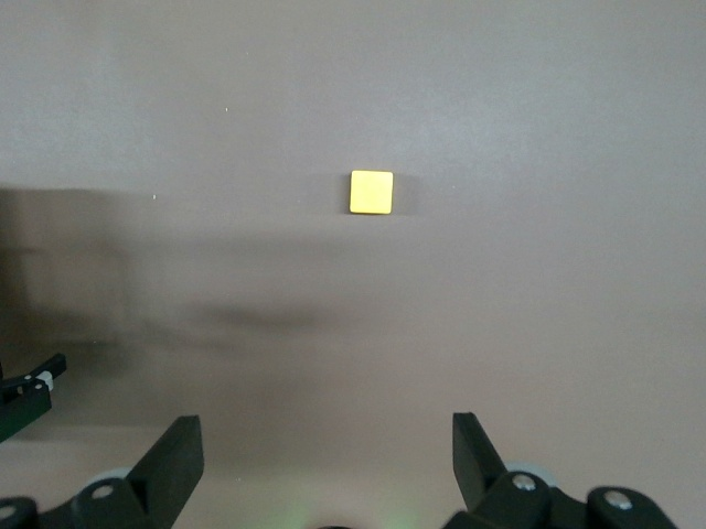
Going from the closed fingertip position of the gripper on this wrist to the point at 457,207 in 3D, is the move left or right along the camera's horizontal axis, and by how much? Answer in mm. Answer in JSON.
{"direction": "right", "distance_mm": 144}

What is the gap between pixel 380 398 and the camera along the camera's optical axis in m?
0.619

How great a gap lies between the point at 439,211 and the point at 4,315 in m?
0.647

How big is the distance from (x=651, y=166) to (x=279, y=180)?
0.477m

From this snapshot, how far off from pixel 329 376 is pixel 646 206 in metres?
0.482

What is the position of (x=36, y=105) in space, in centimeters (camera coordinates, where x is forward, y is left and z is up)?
(56.0, 42.2, 21.3)

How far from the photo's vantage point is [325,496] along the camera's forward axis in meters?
0.657

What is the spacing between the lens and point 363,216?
569 millimetres

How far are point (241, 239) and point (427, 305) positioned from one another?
0.271 meters

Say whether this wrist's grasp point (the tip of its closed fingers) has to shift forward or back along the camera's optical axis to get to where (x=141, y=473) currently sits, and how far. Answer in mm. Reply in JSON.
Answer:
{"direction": "back", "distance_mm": 50}

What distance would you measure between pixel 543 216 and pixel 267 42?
1.367ft

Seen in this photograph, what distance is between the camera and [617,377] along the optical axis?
0.594m

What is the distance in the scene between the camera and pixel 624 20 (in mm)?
505

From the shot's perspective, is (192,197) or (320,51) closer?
(320,51)

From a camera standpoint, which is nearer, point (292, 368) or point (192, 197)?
point (192, 197)

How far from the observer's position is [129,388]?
63.8 centimetres

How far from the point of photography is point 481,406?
2.011ft

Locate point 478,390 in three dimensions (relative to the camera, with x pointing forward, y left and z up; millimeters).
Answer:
(609, -175, -178)

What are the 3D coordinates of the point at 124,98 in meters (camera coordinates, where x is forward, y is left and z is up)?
(0.553, 0.303, 0.219)

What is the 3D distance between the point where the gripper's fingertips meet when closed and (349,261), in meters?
0.423

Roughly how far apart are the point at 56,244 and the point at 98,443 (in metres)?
0.316

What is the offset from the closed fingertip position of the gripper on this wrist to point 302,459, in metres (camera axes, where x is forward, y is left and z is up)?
(0.482, 0.070, -0.234)

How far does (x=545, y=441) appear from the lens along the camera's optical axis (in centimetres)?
61.9

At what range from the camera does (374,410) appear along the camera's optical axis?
623 mm
